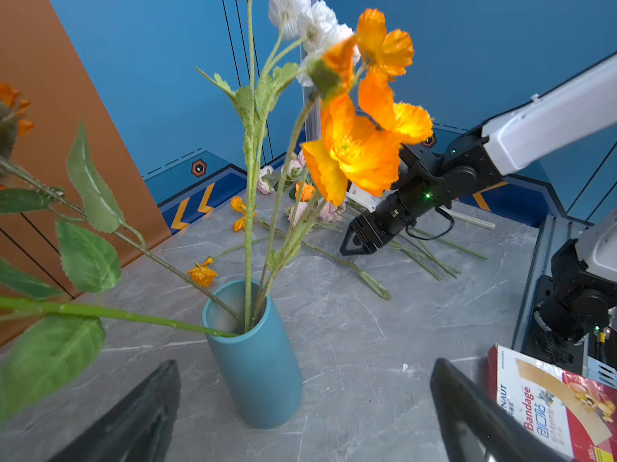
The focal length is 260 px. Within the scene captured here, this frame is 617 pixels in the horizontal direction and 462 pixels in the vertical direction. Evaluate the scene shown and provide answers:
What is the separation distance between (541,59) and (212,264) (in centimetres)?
79.0

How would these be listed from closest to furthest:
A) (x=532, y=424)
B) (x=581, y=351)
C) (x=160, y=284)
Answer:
1. (x=532, y=424)
2. (x=581, y=351)
3. (x=160, y=284)

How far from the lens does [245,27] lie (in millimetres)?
645

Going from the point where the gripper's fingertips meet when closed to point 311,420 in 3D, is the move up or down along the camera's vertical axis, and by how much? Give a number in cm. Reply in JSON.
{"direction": "down", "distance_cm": 20.6}

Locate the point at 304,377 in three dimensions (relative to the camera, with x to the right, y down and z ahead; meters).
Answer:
(-0.006, 0.219, 0.419)

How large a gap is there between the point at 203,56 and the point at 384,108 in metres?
0.635

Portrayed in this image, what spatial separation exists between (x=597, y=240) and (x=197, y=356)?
2.001 ft

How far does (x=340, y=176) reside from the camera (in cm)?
14.7

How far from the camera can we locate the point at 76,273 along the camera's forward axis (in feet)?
0.515

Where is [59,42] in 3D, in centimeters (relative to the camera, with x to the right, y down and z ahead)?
(-40.8, -28.9, 41.5)

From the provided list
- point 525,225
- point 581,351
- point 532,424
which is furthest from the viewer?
point 525,225

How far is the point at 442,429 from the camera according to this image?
90mm

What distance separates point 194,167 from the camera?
2.237ft

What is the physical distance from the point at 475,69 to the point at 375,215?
43.4cm

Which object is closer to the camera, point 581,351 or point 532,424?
point 532,424

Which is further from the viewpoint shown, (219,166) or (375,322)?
(219,166)

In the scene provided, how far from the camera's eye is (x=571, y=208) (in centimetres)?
61.0

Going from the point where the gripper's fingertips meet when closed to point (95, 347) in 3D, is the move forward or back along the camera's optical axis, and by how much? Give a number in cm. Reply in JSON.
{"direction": "forward", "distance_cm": 5.2}

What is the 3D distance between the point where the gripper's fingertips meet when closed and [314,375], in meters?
0.365

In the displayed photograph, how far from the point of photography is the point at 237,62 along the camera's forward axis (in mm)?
664

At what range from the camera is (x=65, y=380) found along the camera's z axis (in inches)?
5.20

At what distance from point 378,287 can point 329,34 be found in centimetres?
40.4

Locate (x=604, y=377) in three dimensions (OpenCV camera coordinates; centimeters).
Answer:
(44.4, 20.5, 39.7)

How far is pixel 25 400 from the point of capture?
12.1cm

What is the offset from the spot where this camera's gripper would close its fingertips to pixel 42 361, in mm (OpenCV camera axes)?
(-130, 11, 33)

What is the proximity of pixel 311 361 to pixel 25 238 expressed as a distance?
0.565 metres

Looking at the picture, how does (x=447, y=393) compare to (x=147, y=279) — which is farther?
(x=147, y=279)
